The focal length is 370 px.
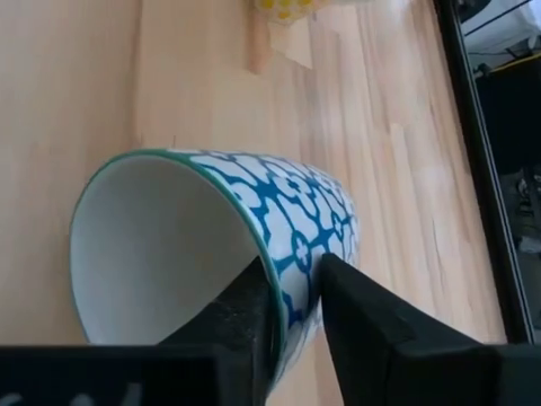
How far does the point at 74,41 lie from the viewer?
0.177m

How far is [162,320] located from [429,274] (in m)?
0.253

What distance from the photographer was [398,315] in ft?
0.224

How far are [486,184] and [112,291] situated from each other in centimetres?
41.6

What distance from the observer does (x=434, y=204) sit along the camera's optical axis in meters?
0.353

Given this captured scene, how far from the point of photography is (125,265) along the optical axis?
0.450ft

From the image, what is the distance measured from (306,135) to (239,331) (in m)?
0.215

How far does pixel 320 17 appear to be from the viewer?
31.3 cm

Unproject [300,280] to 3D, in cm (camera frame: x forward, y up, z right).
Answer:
(9.2, -1.9, 0.7)

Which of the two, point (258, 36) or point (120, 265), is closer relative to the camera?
point (120, 265)

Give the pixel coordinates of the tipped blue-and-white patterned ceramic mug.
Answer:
(246, 241)

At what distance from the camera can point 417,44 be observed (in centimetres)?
42.1

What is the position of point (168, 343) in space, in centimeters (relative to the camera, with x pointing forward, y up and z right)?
(5.8, -2.2, -1.6)

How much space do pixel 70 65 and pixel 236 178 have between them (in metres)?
0.131

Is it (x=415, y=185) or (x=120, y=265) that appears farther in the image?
(x=415, y=185)

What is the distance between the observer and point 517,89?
2.579ft

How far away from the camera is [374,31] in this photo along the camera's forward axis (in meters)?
0.367

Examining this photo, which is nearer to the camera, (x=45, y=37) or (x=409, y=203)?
(x=45, y=37)
